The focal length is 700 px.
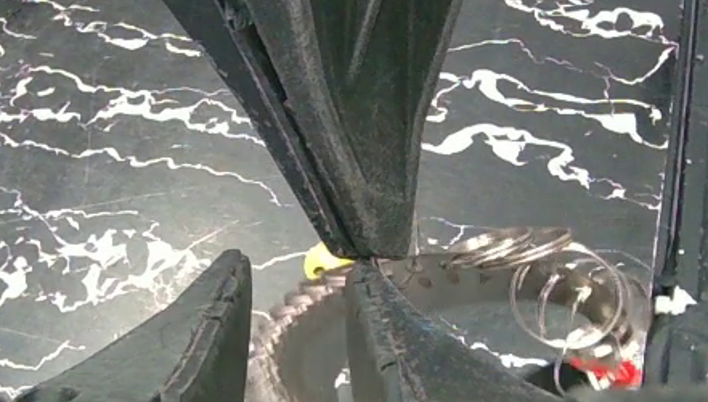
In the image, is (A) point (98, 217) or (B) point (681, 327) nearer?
(B) point (681, 327)

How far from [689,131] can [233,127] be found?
252 millimetres

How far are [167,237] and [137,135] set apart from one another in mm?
79

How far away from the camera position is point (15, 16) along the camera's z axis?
492 mm

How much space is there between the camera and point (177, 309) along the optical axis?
104mm

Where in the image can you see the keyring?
(562, 282)

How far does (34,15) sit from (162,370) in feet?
1.600

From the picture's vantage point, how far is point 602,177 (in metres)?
0.366

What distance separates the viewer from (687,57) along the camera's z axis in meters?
0.403

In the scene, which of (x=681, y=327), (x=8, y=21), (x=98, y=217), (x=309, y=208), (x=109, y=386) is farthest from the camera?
(x=8, y=21)

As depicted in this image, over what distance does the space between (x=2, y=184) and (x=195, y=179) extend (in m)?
0.123

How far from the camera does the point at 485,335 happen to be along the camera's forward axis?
0.328 metres

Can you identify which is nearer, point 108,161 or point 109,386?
point 109,386

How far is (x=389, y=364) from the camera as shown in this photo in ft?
0.283

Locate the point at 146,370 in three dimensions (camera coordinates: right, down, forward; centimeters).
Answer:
(-2.5, 2.0, 8.1)

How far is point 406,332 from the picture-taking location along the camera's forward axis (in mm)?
96

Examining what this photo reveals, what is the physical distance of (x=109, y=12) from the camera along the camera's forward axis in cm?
48.2

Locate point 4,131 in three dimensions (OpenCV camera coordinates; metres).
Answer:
(-0.227, -0.045, 0.432)
